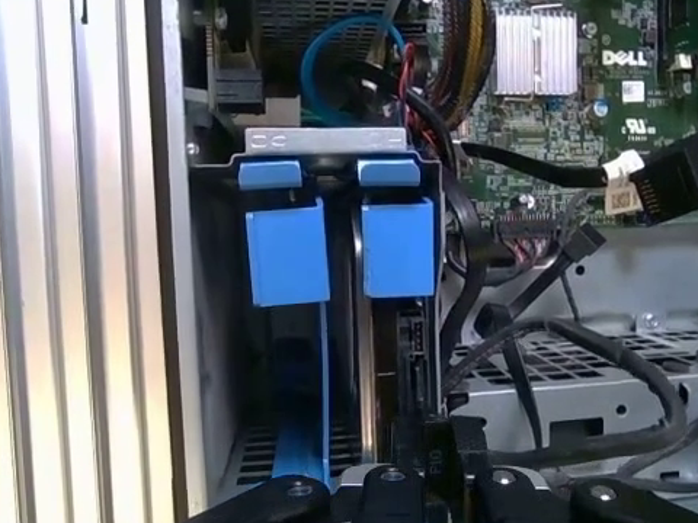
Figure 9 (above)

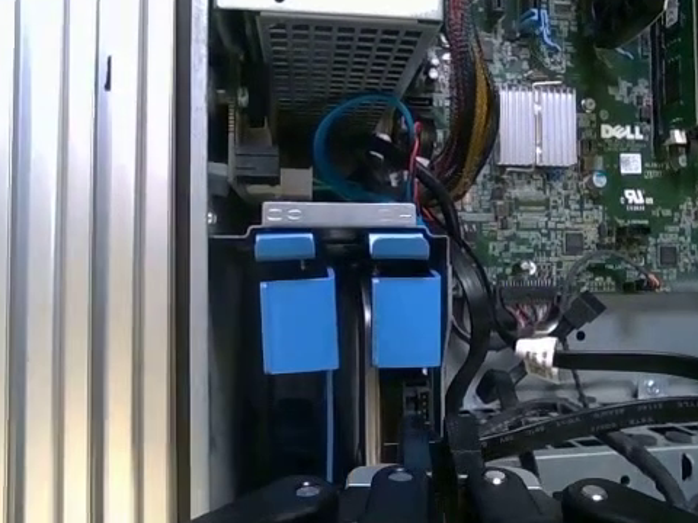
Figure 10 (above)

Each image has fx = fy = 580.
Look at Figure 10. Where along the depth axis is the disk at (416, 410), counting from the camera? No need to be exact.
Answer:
Close to 17 centimetres.
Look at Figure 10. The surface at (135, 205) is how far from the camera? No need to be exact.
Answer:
31 centimetres from the camera.
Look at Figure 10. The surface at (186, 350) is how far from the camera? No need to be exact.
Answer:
15 centimetres.
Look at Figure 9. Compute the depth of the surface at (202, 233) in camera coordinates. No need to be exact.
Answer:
Roughly 16 centimetres from the viewpoint.
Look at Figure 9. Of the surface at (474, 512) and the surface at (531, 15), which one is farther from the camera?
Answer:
That would be the surface at (531, 15).
